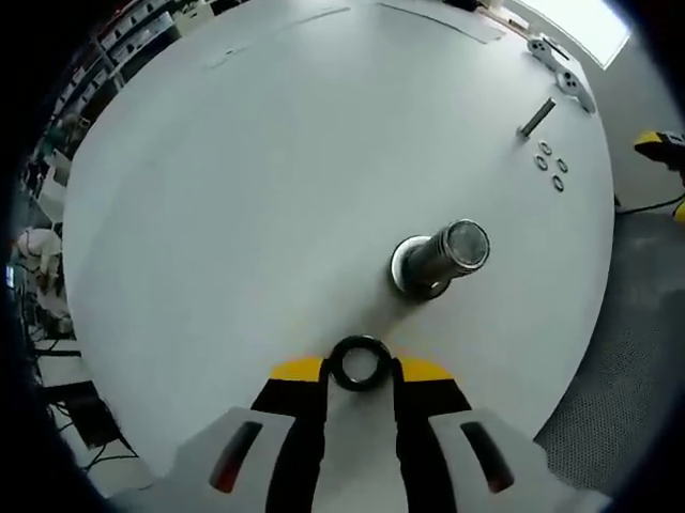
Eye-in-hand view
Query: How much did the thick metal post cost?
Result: Can't tell from the photo
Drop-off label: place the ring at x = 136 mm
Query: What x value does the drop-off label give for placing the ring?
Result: 136 mm
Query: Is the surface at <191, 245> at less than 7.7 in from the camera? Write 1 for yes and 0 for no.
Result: 1
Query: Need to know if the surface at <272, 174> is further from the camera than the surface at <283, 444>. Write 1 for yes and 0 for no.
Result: 1
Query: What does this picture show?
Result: A gripper holds a dark ring above a white table, near a thick metal post standing in a ring, with a thinner metal rod and some small rings farther off.
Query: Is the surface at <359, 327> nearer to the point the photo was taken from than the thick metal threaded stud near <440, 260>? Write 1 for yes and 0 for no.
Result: 0
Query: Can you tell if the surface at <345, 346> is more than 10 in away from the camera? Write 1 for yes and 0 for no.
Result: 0
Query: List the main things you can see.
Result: Gripper, dark ring, thick metal post, thin rod, small rings, white table, game controller
